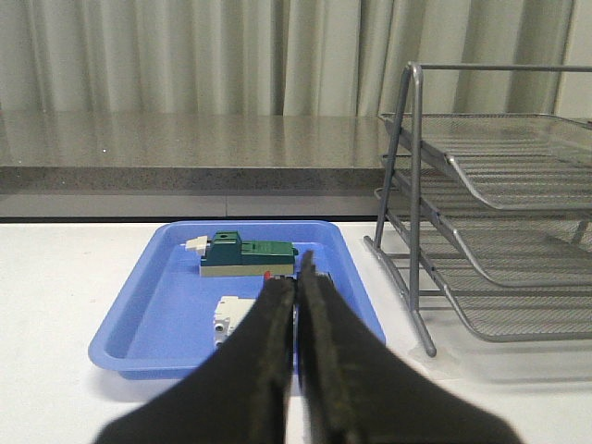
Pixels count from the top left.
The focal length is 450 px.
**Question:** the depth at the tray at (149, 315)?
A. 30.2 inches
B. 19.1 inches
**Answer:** B.

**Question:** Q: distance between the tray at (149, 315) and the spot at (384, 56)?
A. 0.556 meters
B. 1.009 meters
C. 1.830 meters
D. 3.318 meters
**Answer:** B.

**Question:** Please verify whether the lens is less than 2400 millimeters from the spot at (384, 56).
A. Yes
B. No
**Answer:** A.

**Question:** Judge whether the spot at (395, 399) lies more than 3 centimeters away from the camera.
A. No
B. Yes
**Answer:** B.

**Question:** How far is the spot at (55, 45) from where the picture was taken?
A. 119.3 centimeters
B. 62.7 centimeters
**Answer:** A.

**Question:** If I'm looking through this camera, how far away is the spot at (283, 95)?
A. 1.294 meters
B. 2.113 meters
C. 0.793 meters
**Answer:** A.

